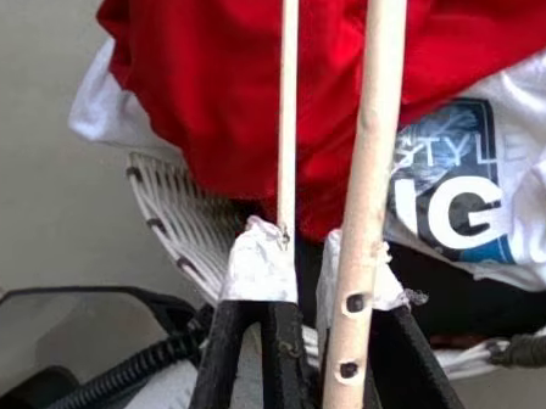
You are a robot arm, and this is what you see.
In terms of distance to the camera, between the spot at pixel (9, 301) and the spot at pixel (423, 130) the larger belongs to the spot at pixel (9, 301).
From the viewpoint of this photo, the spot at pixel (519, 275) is 42cm away.
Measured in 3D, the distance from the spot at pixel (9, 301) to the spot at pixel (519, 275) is 47cm.
